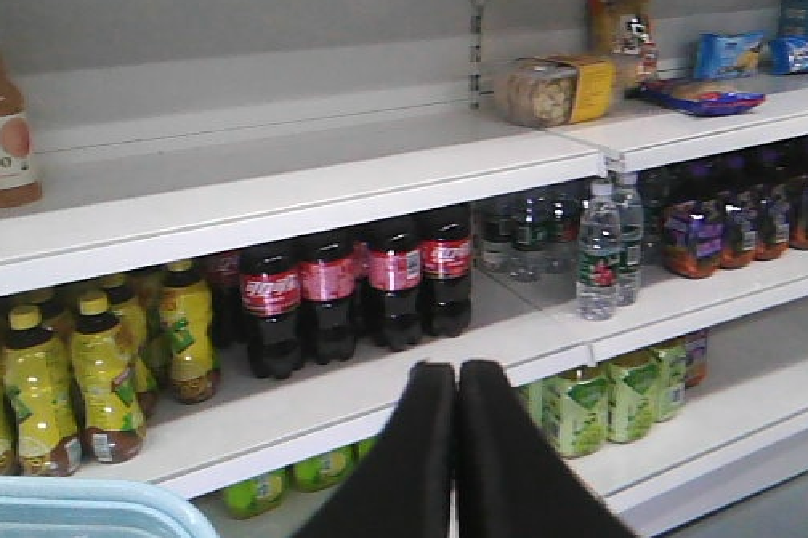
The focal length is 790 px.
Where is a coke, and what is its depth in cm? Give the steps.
Pixel: (268, 269)
Edges: (246, 313), (299, 308)
Size in the image = sqrt((299 - 246)^2 + (313 - 308)^2) = 53 px
Physical size: about 6.8 cm
Depth = focal length * physical size / size in the image = 790 * 6.8 / 53 = 101.4 cm
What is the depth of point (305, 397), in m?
1.053
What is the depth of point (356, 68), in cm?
122.5
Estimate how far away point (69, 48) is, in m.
1.030
